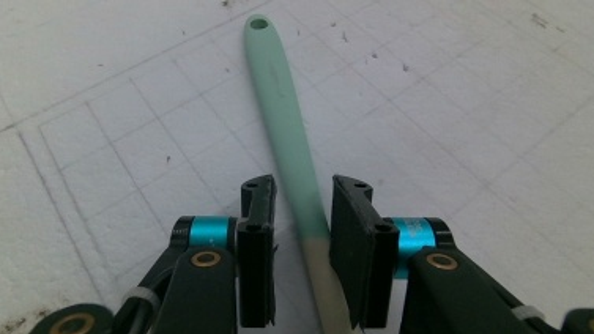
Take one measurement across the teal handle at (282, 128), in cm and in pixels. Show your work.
Physical size ≈ 1.3 cm
Edge pixels: (268, 132), (301, 123)
Apparent size = √((301 - 268)² + (132 - 123)²) = 34 px
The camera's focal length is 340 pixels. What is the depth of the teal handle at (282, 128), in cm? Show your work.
Distance from the camera = focal length · physical size / apparent size = 340 · 1.3 / 34 = 13.0 cm
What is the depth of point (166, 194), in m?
0.12
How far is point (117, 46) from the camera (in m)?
0.15
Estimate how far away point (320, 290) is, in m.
0.10
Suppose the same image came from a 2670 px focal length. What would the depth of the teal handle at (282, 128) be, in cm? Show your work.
Distance from the camera = focal length · physical size / apparent size = 2670 · 1.3 / 34 = 102.1 cm
